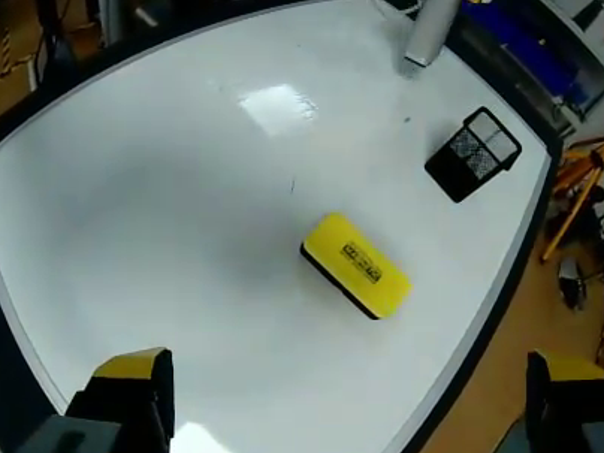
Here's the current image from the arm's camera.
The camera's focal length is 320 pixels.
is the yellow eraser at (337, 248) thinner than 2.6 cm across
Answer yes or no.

No

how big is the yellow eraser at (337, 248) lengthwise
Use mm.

I'd say 109 mm.

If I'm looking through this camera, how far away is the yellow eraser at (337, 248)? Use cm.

It's roughly 29.6 cm from the lens.

